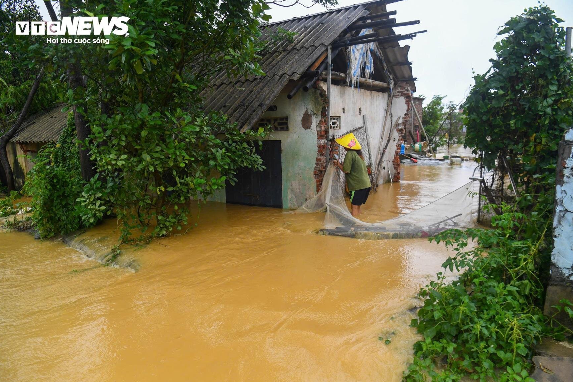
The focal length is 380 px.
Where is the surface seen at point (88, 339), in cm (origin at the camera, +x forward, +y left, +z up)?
(376, 197, -148)

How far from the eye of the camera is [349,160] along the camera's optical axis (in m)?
7.40

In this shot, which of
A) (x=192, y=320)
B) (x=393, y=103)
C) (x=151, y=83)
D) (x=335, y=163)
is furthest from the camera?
(x=393, y=103)

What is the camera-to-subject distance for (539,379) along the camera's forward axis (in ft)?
9.00

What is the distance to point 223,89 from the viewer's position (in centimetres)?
898

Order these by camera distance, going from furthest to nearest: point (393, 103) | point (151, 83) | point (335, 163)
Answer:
1. point (393, 103)
2. point (335, 163)
3. point (151, 83)

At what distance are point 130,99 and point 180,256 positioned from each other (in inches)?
102

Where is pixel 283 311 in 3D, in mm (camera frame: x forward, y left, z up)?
(4093, 33, -1310)

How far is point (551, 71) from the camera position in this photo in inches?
183

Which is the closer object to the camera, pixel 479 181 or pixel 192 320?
pixel 192 320

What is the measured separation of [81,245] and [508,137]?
23.6 feet

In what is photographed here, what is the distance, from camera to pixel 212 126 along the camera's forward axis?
7305 mm

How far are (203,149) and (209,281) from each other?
2632mm

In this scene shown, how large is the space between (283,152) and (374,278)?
4.47 meters

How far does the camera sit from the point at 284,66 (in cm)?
798

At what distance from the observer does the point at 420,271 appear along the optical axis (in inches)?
196

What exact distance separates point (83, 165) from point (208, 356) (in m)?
5.73

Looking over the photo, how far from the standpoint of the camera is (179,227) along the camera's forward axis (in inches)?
261

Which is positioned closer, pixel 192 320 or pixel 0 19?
pixel 192 320

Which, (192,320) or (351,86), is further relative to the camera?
(351,86)

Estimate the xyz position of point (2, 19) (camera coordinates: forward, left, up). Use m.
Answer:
(10.67, 8.04, 4.85)

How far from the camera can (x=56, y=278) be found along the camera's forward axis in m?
5.46

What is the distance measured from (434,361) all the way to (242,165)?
4792 millimetres
